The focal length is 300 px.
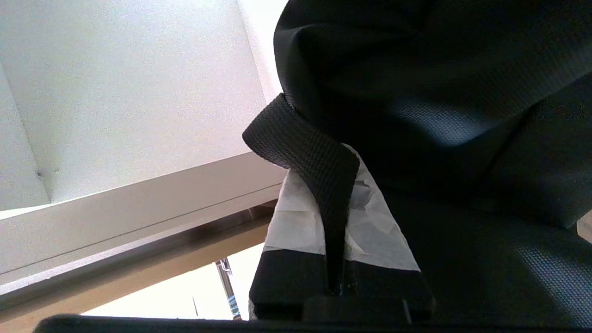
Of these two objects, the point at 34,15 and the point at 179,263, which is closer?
the point at 34,15

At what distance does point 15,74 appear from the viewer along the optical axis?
0.485 m

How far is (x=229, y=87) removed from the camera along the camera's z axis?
0.610m

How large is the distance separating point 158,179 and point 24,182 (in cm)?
20.0

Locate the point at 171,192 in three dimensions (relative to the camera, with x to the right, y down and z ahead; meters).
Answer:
(-0.243, 0.051, 0.575)

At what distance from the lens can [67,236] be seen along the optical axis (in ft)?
1.663

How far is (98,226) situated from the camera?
1.724 ft

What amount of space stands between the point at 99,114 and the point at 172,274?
380mm

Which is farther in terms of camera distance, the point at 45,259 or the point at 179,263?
the point at 179,263

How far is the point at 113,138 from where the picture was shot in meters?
0.531

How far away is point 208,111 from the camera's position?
596 mm

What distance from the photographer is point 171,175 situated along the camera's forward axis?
57.2 cm

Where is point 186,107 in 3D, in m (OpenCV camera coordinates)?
(-0.215, -0.113, 0.580)

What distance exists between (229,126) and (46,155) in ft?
1.018

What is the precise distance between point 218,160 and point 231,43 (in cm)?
24.2

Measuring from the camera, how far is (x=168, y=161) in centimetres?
56.6

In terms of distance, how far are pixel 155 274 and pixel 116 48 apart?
478 millimetres

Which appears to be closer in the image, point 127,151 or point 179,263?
point 127,151

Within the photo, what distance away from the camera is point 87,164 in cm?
51.5

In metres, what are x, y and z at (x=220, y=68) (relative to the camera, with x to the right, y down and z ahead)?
(-0.155, -0.199, 0.604)

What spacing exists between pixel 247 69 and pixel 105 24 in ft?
0.858
